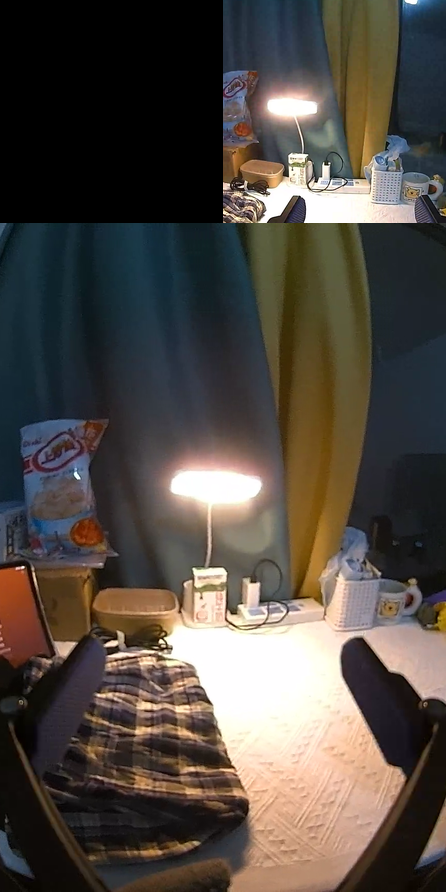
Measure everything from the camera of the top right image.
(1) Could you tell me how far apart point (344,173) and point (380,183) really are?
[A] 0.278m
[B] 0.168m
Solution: B
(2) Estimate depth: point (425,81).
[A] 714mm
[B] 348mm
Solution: A
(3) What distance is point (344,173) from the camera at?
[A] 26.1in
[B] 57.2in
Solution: A
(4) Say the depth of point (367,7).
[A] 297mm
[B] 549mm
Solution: B
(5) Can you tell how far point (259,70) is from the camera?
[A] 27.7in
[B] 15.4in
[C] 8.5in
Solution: A
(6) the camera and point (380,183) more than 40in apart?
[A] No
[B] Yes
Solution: A
